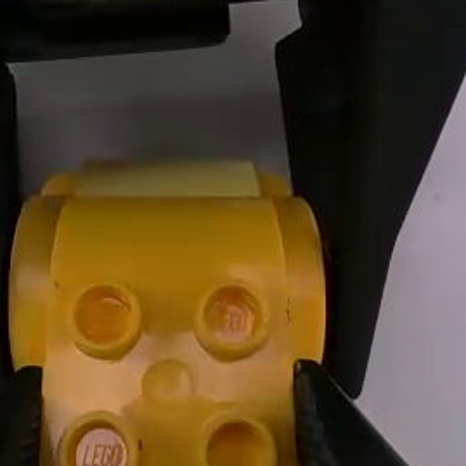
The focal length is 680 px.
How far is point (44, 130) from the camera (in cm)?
16.1
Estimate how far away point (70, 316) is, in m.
0.087
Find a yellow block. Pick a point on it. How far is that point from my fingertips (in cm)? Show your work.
Where the fingertips would meet: at (166, 402), depth ~ 9.5 cm
Yellow block: at (165, 310), depth ~ 8.9 cm
Forward = object depth - fingertip depth = 8.9 - 9.5 = -0.6 cm
Right of the fingertips ~ 0.0 cm
Down from the fingertips ~ -1.4 cm
Straight-line distance = sqrt(forward**2 + right**2 + down**2) = sqrt((-0.6)**2 + 0.0**2 + (-1.4)**2) = 1.5 cm
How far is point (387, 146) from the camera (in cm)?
10.1
